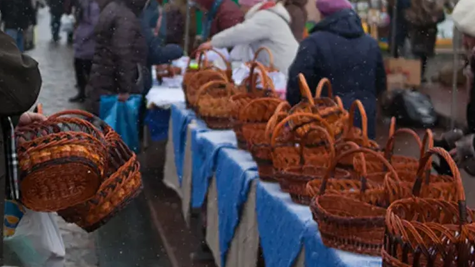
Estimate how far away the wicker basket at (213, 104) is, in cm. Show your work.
Endpoints: (216, 79), (216, 129)
Real span ≈ 33.1 cm
Span in pixels = 129 - 79 = 50 px
Focal length ≈ 860 px
Distance from the camera = focal length · real span / span in pixels = 860 · 33.1 / 50 = 569.3 cm
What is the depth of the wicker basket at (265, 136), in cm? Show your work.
Endpoints: (279, 101), (266, 181)
Real span ≈ 38.3 cm
Span in pixels = √((279 - 266)² + (181 - 101)²) = 81 px
Distance from the camera = focal length · real span / span in pixels = 860 · 38.3 / 81 = 406.6 cm
